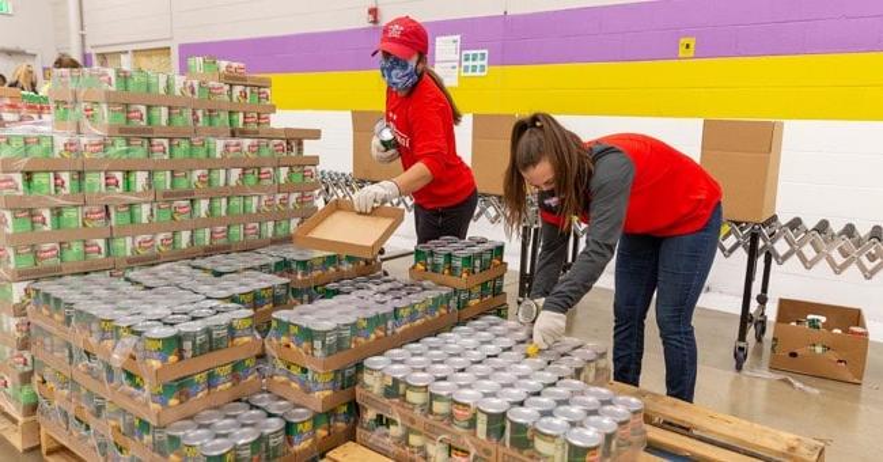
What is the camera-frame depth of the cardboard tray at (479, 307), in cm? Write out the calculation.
Edges: (457, 317), (507, 299)
Real size parallel to the image plane ≈ 21.5 cm
Size in the image = √((507 − 457)² + (317 − 299)²) = 53 px
Focal length ≈ 640 px
Distance from the camera = focal length × real size / size in the image = 640 × 21.5 / 53 = 259.6 cm
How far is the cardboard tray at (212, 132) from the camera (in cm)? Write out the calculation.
Edges: (194, 131), (231, 132)
Real size parallel to the image plane ≈ 17.8 cm
Size in the image = √((231 − 194)² + (132 − 131)²) = 37 px
Distance from the camera = focal length × real size / size in the image = 640 × 17.8 / 37 = 307.9 cm
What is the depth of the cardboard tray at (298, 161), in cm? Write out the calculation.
Edges: (277, 161), (319, 160)
Real size parallel to the image plane ≈ 22.2 cm
Size in the image = √((319 − 277)² + (161 − 160)²) = 42 px
Distance from the camera = focal length × real size / size in the image = 640 × 22.2 / 42 = 338.3 cm
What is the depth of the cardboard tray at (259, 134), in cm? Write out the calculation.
Edges: (233, 133), (284, 133)
Real size parallel to the image plane ≈ 26.5 cm
Size in the image = 284 − 233 = 51 px
Distance from the camera = focal length × real size / size in the image = 640 × 26.5 / 51 = 332.5 cm
